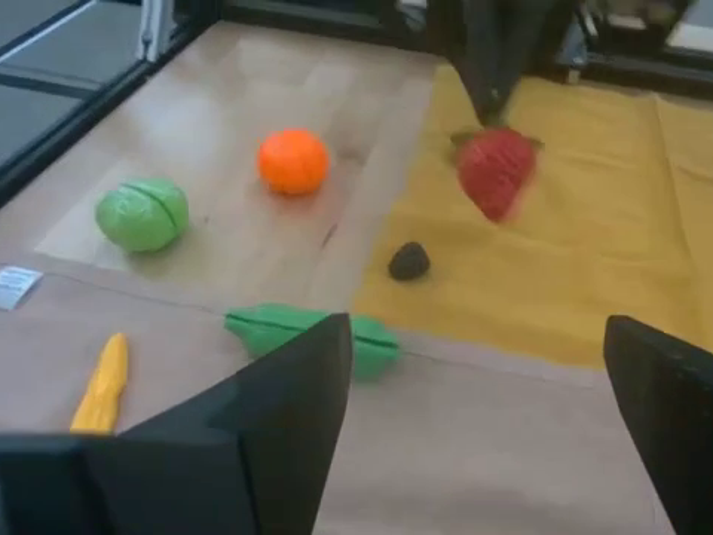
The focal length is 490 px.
the red strawberry physical width: 28 millimetres
the small dark ball depth estimate: 313 millimetres
the small dark ball grip opening: 26 millimetres
